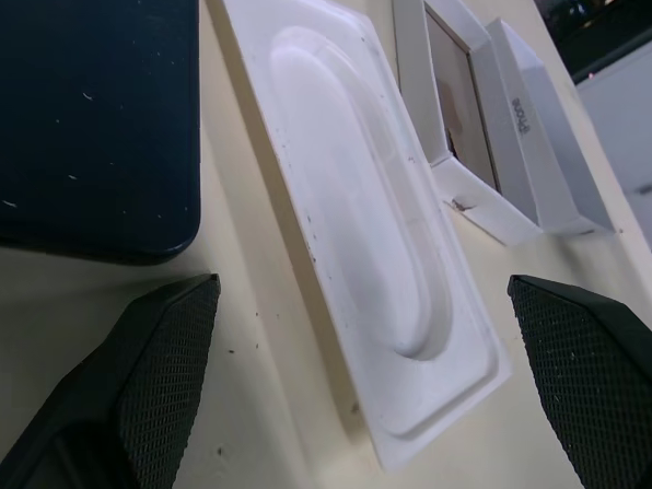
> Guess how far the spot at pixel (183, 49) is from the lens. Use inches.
4.3 in
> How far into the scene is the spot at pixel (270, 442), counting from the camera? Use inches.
4.2 in
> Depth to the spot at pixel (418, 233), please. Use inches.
6.9 in
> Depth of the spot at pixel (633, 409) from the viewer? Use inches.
2.4 in
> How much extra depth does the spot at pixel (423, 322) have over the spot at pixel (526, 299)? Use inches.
2.5 in
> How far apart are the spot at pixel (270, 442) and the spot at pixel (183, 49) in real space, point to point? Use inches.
4.0 in
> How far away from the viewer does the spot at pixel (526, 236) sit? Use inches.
10.4 in
